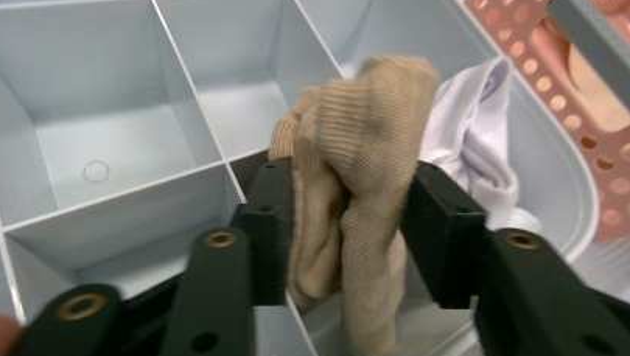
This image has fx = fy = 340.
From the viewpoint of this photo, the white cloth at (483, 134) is 14.4 cm away.
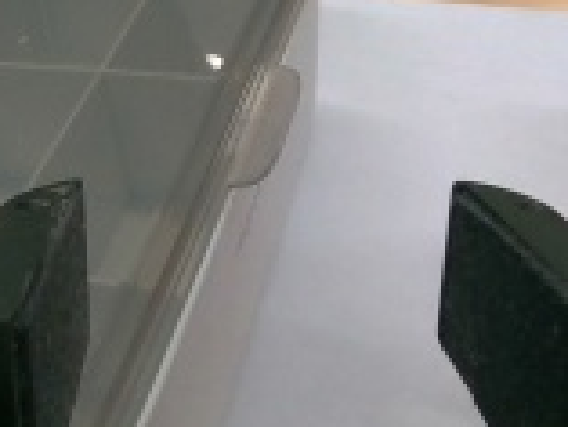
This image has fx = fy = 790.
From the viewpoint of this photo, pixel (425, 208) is 27.1 cm away.
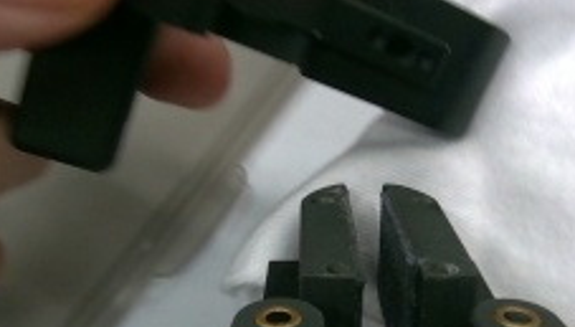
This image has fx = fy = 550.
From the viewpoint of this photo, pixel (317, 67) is 9.8 cm away.
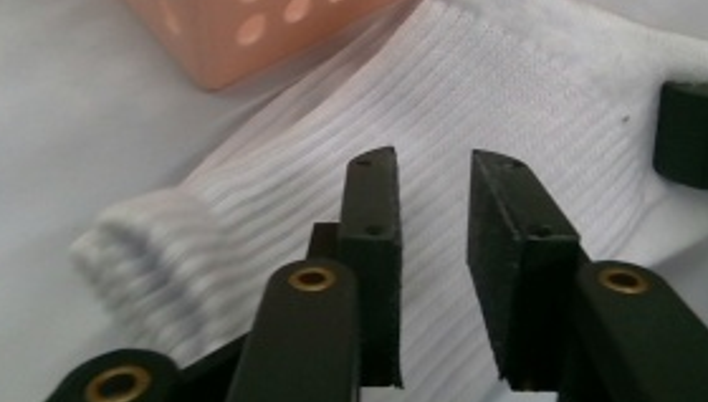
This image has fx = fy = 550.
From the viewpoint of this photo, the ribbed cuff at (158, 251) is 10.1 cm away.
